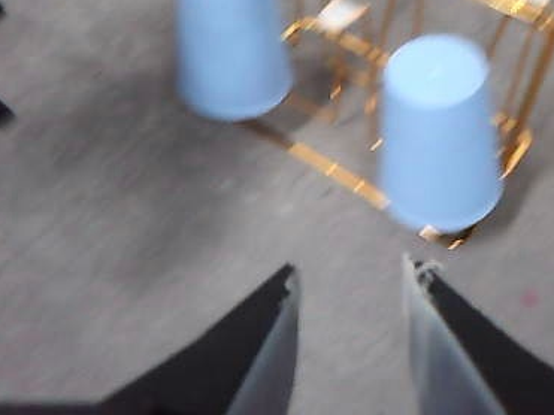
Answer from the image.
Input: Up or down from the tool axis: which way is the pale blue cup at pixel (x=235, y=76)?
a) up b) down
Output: b
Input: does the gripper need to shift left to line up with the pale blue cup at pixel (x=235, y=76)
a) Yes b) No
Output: a
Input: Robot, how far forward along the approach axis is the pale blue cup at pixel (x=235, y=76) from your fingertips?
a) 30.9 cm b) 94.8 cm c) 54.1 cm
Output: a
